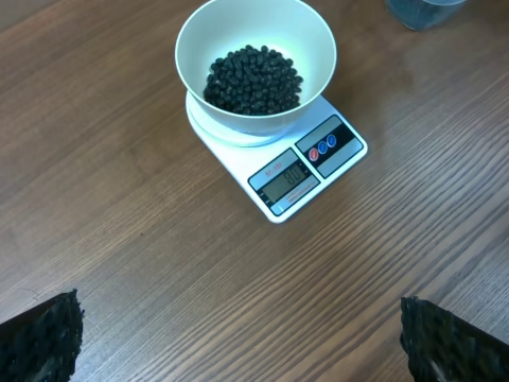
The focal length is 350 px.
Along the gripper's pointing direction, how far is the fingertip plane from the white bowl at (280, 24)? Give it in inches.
Approx. 14.9 inches
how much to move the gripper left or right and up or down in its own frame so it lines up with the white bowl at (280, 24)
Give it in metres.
Right: 0.037 metres, up: 0.071 metres
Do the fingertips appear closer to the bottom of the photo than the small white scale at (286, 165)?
Yes
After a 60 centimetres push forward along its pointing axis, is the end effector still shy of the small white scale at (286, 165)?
No
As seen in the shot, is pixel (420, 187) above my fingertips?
Yes
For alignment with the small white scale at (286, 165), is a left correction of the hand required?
No
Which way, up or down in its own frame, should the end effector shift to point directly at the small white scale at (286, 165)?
Down
